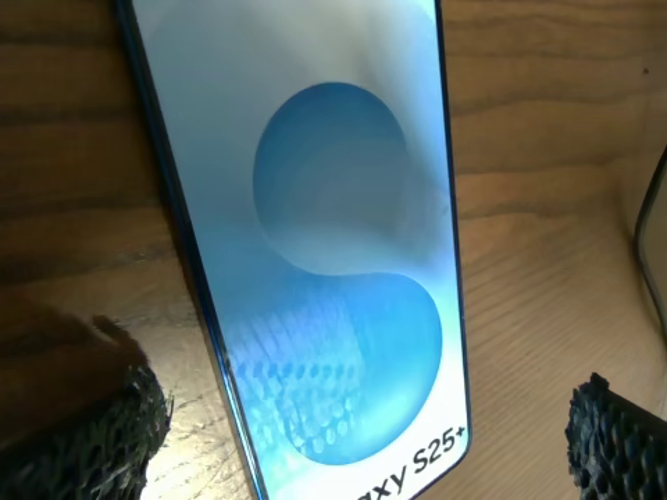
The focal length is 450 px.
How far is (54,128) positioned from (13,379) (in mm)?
44

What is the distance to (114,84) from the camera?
82mm

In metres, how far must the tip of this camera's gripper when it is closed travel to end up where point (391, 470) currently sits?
0.047

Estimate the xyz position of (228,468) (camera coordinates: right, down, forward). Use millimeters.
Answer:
(-25, 52, 109)

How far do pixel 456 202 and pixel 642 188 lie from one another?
5.24 inches

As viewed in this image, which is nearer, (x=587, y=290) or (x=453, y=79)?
(x=453, y=79)

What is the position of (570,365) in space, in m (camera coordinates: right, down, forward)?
(0.109, 0.054, 0.200)

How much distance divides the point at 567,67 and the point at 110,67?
0.479 feet

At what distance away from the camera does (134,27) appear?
7.6cm

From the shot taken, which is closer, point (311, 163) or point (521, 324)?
point (311, 163)

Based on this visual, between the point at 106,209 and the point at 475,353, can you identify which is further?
the point at 475,353

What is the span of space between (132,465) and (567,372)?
18.2cm

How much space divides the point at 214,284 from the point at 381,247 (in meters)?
0.042

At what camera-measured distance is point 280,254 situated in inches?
3.80

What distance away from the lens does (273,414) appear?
0.104 metres

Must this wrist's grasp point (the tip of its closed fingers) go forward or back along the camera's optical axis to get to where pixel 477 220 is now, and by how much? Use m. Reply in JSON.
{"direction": "forward", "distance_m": 0.048}

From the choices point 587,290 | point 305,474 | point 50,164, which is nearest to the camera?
point 50,164

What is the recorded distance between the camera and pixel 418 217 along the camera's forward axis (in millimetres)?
117

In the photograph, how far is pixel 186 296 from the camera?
0.316 ft

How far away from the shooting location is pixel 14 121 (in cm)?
7.6

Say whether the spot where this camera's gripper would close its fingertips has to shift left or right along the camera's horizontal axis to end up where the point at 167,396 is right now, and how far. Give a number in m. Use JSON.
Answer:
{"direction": "left", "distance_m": 0.041}

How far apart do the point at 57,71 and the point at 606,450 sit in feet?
0.390

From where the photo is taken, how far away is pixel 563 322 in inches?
7.40

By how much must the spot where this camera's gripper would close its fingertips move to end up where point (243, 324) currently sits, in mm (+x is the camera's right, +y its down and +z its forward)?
(-24, -18, 0)

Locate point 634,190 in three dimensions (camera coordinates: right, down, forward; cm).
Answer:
(14.2, -2.8, 20.2)

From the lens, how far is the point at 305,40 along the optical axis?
3.52 inches

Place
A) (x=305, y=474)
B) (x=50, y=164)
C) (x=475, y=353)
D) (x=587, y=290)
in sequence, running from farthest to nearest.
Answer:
(x=587, y=290), (x=475, y=353), (x=305, y=474), (x=50, y=164)
